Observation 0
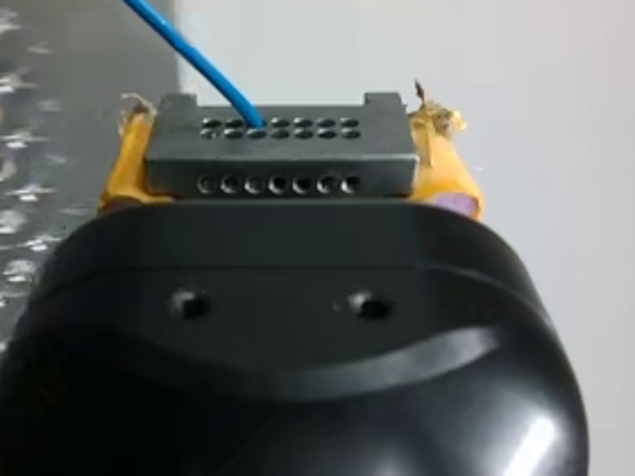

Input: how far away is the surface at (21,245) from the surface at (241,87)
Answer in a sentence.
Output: The 3D distance between the surface at (241,87) and the surface at (21,245) comes to 108 millimetres.
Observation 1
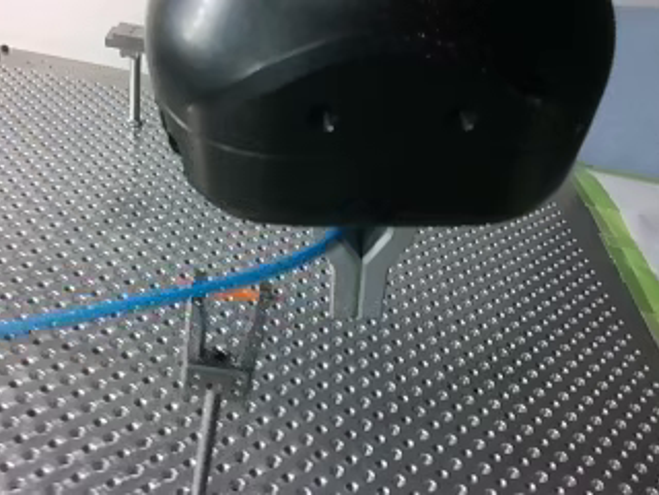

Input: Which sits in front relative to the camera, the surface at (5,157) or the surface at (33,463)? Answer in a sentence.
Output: In this photo, of the surface at (5,157) and the surface at (33,463), the one closer to the camera is the surface at (33,463).
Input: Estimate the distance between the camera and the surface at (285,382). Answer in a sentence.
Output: From where the picture was taken, the surface at (285,382) is about 447 millimetres away.
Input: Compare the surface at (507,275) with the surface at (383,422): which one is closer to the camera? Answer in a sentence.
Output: Comparing the surface at (507,275) and the surface at (383,422), the smaller distance from the camera belongs to the surface at (383,422).
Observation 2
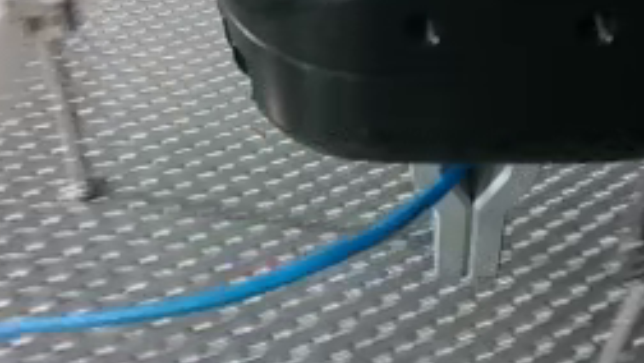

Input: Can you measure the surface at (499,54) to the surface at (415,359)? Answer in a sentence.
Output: The surface at (415,359) lies at a distance from the surface at (499,54) of about 310 millimetres.
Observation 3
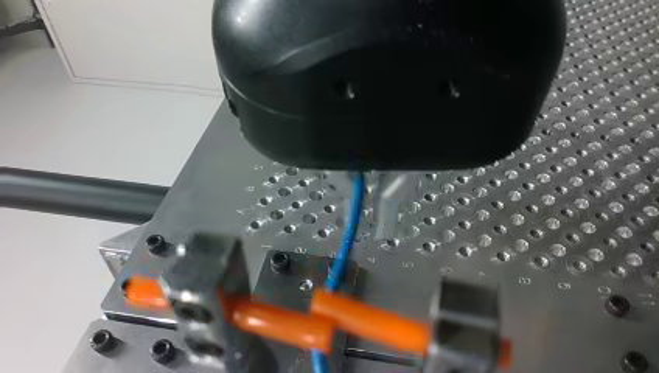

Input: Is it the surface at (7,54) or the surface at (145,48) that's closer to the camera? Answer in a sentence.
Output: Of the surface at (7,54) and the surface at (145,48), nearest the camera position is the surface at (145,48).
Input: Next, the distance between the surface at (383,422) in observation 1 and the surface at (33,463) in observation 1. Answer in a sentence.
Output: The vector from the surface at (383,422) in observation 1 to the surface at (33,463) in observation 1 has a length of 223 millimetres.
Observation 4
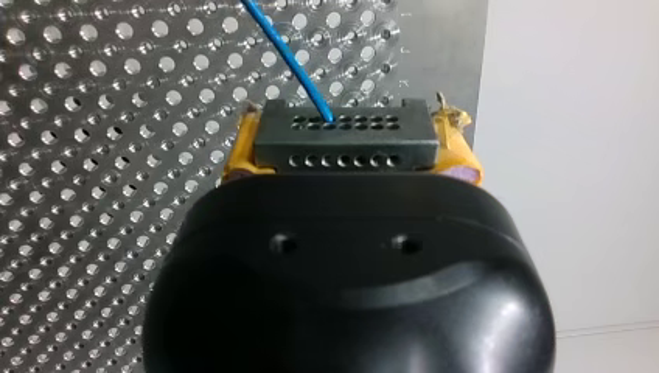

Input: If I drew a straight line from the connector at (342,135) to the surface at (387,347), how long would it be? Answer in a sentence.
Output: Going straight from the connector at (342,135) to the surface at (387,347) covers 67 millimetres.
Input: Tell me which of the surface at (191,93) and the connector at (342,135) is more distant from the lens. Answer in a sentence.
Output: When the surface at (191,93) and the connector at (342,135) are compared by camera distance, the farther is the surface at (191,93).
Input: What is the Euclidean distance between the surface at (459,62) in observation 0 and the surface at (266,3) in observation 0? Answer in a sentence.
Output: The direct distance between the surface at (459,62) in observation 0 and the surface at (266,3) in observation 0 works out to 88 millimetres.
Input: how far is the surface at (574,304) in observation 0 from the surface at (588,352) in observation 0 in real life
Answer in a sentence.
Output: Measured in 3D, the distance from the surface at (588,352) in observation 0 to the surface at (574,304) in observation 0 is 32 millimetres.
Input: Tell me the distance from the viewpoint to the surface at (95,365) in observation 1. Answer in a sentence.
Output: The distance from the camera to the surface at (95,365) in observation 1 is 422 millimetres.
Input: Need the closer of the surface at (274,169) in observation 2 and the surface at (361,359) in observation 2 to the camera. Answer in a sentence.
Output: Weighing the surface at (274,169) in observation 2 against the surface at (361,359) in observation 2 for camera distance, the nearer is the surface at (361,359) in observation 2.
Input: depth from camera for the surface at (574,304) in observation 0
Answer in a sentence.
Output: The scene depth at the surface at (574,304) in observation 0 is 367 millimetres.
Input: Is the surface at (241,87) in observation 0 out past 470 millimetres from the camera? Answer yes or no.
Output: No.
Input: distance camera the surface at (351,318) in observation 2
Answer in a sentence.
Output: The scene depth at the surface at (351,318) in observation 2 is 394 millimetres.
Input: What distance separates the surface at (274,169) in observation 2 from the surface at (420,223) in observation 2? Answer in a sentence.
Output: The direct distance between the surface at (274,169) in observation 2 and the surface at (420,223) in observation 2 works out to 98 millimetres.
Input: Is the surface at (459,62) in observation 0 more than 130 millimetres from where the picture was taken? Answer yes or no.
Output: Yes.
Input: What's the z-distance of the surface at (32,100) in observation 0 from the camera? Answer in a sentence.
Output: The z-distance from the camera to the surface at (32,100) in observation 0 is 245 millimetres.
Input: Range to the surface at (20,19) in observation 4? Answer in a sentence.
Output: The z-distance from the camera to the surface at (20,19) in observation 4 is 261 millimetres.
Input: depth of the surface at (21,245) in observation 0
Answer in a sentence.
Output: The surface at (21,245) in observation 0 has a depth from the camera of 257 millimetres.
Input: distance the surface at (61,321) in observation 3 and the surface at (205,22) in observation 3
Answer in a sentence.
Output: The distance from the surface at (61,321) in observation 3 to the surface at (205,22) in observation 3 is 920 millimetres.
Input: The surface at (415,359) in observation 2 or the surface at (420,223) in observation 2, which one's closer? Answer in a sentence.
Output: Between the surface at (420,223) in observation 2 and the surface at (415,359) in observation 2, the one closer to the camera is the surface at (415,359) in observation 2.
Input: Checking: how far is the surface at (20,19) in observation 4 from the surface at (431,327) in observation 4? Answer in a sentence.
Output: The surface at (20,19) in observation 4 and the surface at (431,327) in observation 4 are 293 millimetres apart.
